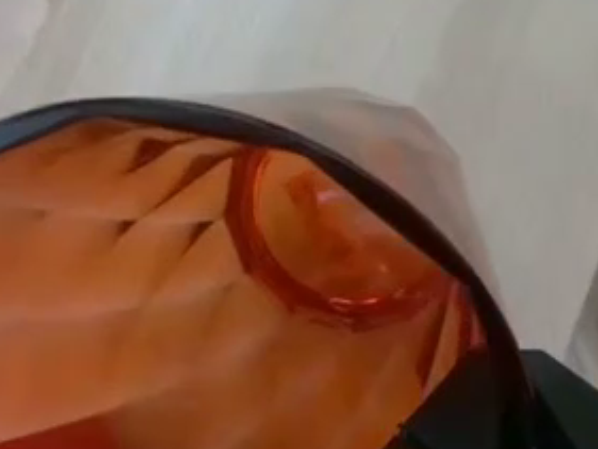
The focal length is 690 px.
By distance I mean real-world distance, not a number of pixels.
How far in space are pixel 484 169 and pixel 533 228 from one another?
2.6cm

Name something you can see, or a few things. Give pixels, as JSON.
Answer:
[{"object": "orange tumbler", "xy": [162, 324]}]

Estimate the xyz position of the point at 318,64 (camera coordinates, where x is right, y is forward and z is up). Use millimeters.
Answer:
(8, 247, 55)

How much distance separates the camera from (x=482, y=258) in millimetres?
209

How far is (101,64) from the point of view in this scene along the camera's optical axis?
26.3 cm

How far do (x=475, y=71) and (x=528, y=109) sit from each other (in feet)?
0.075

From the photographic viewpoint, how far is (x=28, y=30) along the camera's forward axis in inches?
12.25

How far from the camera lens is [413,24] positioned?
0.242m

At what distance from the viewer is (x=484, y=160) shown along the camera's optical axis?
0.223m

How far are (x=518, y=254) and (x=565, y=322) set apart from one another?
0.087 ft

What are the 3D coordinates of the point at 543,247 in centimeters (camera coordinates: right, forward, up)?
(7.9, 21.2, -0.7)

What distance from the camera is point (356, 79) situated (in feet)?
0.795

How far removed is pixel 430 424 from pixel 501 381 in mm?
18

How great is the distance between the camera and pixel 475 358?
3.80 inches

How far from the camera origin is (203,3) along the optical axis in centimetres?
26.4
